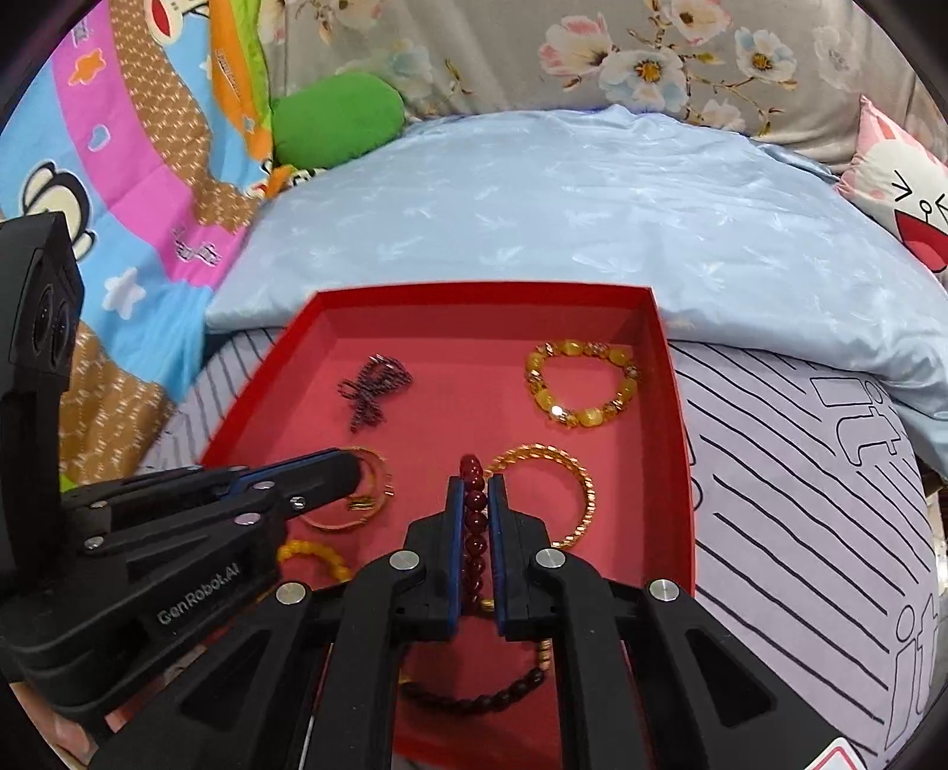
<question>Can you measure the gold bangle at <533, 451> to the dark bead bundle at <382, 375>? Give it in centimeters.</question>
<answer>Around 11.5cm.</answer>
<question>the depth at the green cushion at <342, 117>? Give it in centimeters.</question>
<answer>Around 62.5cm.</answer>
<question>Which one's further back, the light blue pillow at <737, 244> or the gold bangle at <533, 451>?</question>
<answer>The light blue pillow.</answer>
